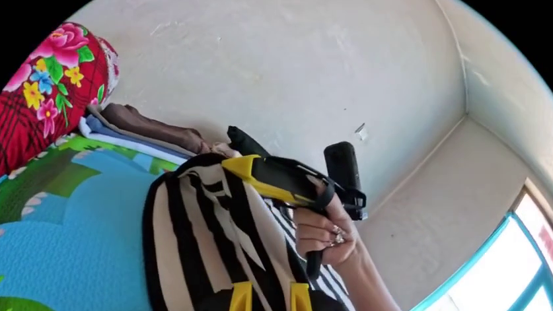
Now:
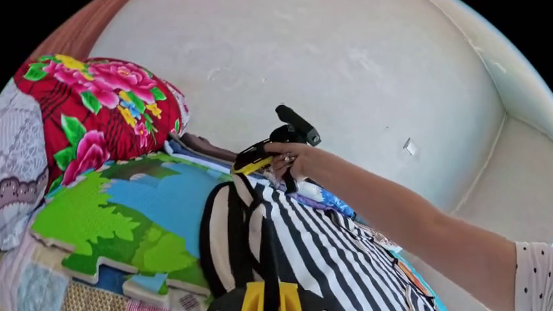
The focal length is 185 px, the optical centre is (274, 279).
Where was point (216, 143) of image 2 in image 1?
[146, 112]
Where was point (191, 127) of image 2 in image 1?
[118, 95]
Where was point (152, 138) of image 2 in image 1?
[63, 118]
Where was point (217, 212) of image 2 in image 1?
[165, 255]
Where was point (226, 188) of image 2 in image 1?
[163, 187]
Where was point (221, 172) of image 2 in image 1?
[153, 157]
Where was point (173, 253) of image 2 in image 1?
out of view
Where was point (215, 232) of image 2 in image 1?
[176, 306]
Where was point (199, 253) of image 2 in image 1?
out of view
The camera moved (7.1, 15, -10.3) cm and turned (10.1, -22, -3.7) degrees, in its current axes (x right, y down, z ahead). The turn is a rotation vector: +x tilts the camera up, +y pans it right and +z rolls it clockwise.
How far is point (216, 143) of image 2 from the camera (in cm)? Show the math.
In image 1: (146, 112)
Lens distortion: too large to triangulate
Depth ~ 100.3 cm
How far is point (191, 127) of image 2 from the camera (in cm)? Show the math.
In image 1: (118, 95)
Lens distortion: too large to triangulate
Depth ~ 88.4 cm
